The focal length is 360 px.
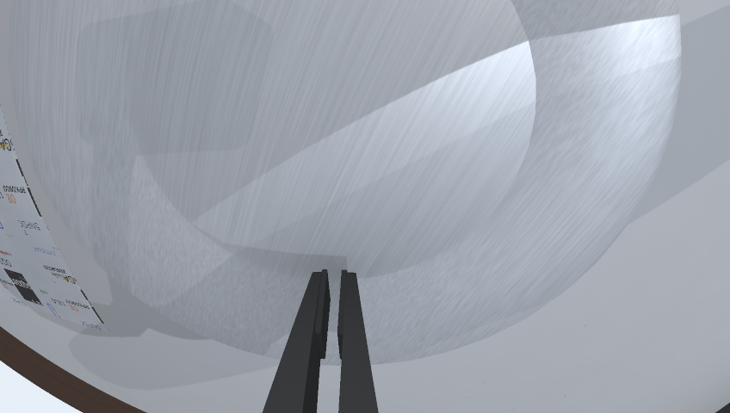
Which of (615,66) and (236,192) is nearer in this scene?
(615,66)

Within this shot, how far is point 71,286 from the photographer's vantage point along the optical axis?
0.148 m

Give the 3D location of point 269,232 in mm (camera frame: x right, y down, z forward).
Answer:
(-32, 9, 116)

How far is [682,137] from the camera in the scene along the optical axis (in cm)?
9.5

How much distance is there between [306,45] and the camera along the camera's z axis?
0.265 feet

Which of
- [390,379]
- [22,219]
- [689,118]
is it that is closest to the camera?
[689,118]

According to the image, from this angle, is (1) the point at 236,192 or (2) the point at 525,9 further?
(1) the point at 236,192

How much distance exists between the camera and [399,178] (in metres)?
0.104

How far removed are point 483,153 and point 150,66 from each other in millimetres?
99

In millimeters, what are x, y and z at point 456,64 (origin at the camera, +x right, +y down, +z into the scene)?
(23, -36, 83)

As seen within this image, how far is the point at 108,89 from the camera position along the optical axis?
3.22 inches

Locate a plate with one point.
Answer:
[346,153]

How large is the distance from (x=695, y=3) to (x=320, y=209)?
0.481ft

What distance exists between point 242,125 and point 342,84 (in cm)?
3.0

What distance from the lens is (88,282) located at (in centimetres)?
14.5

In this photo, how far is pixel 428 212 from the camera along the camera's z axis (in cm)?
11.1

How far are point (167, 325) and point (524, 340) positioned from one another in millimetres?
190

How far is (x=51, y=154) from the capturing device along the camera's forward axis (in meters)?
0.085
